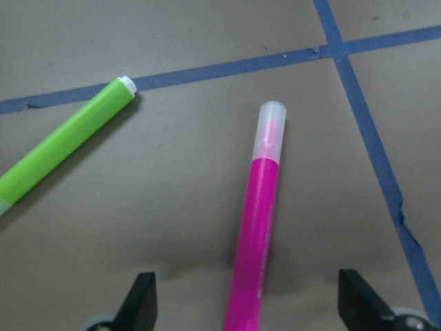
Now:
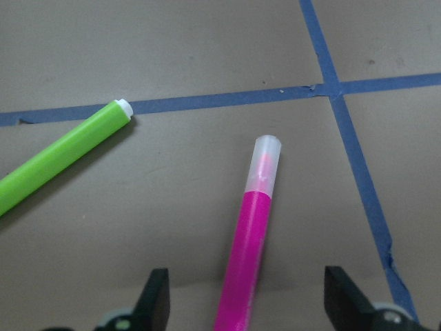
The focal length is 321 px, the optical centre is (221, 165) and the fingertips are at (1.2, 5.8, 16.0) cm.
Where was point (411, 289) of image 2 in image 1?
[424, 245]
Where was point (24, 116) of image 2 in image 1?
[31, 100]
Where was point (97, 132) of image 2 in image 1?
[103, 112]
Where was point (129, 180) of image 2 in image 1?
[138, 156]
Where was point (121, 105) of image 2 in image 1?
[124, 82]
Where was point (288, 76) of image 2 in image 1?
[290, 40]
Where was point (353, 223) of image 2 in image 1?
[363, 185]
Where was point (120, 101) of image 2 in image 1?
[122, 79]
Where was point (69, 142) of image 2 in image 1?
[76, 123]
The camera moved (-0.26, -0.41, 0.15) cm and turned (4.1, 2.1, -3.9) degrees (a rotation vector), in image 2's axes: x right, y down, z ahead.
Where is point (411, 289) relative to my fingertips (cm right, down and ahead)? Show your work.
Same point in image 1: (424, 245)
Lens distortion: small
Without the rotation = (424, 245) rotated by (-4.1, -2.1, 3.9) degrees = (405, 281)
Shift in y = 281 - 289 = -8 px, too small to triangulate
Estimated depth ≈ 16.5 cm
Right of the camera = (x - centre x) · depth / focal length = (411 - 221) · 16.5 / 321 = 9.8 cm
Down from the camera = (y - centre y) · depth / focal length = (289 - 165) · 16.5 / 321 = 6.4 cm
From the fingertips = (right, down, depth) - fingertips = (9.8, 6.4, 16.5) - (1.2, 5.8, 16.0) = (8.6, 0.6, 0.5) cm
Between the fingers? no
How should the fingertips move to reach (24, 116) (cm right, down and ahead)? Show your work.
Same point in image 1: (31, 100)
Lens distortion: small
Without the rotation = (31, 100) rotated by (-4.1, -2.1, 3.9) degrees = (22, 109)
Shift in y = 109 - 116 = -7 px, too small to triangulate
Estimated depth ≈ 20.3 cm
Right of the camera = (x - centre x) · depth / focal length = (24 - 221) · 20.3 / 321 = -12.5 cm
Down from the camera = (y - centre y) · depth / focal length = (116 - 165) · 20.3 / 321 = -3.1 cm
From the fingertips = (right, down, depth) - fingertips = (-12.5, -3.1, 20.3) - (1.2, 5.8, 16.0) = (-13.7, -8.9, 4.3) cm
Between the fingers? no
